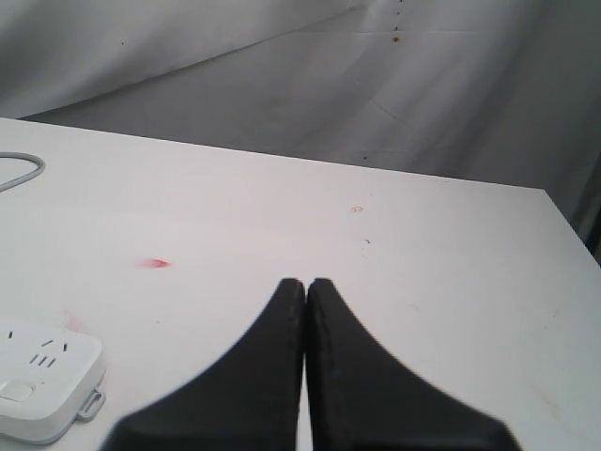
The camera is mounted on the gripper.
<question>For this image, determine the depth of pixel (562, 223). Measure in inches. Tell me briefly.</question>
<answer>Maybe 23.5 inches.</answer>
<question>For this image, determine the depth of pixel (450, 226). Measure in inches. Tell me briefly.</question>
<answer>Maybe 22.2 inches.</answer>
<question>For this image, determine the depth of pixel (563, 330). Measure in inches. Tell me briefly.</question>
<answer>Maybe 16.9 inches.</answer>
<question>For this image, determine the depth of pixel (370, 213). Measure in inches. Tell me briefly.</question>
<answer>Maybe 22.5 inches.</answer>
<question>For this image, determine the depth of pixel (357, 287). Measure in inches. Tell me briefly.</question>
<answer>Maybe 17.8 inches.</answer>
<question>For this image, determine the depth of pixel (339, 83). Measure in inches. Tell me briefly.</question>
<answer>Maybe 36.5 inches.</answer>
